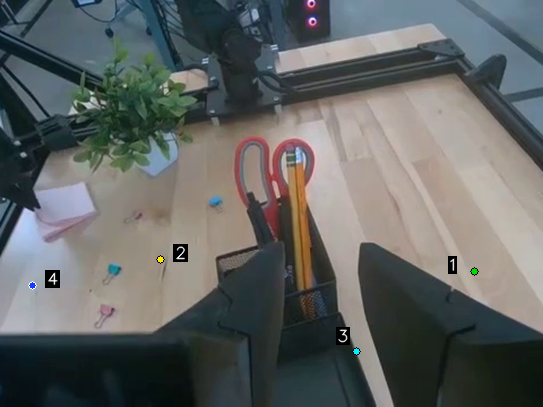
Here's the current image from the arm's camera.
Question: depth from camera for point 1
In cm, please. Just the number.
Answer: 37

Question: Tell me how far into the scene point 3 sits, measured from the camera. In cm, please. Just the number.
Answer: 34

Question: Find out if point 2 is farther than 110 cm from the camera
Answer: no

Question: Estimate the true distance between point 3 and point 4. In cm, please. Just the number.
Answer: 39

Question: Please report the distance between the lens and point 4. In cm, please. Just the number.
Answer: 46

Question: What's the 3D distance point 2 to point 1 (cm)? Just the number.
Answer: 36

